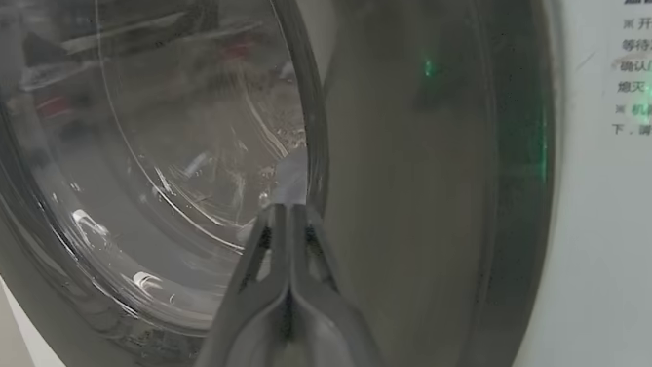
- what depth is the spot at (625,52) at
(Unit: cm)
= 14.3
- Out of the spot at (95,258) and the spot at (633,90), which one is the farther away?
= spot at (95,258)
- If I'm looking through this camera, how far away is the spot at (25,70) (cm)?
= 32.1
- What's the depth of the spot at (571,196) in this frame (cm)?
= 16.8
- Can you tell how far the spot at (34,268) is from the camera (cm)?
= 36.2
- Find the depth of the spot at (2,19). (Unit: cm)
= 29.5
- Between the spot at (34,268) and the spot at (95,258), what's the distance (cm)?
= 5.3
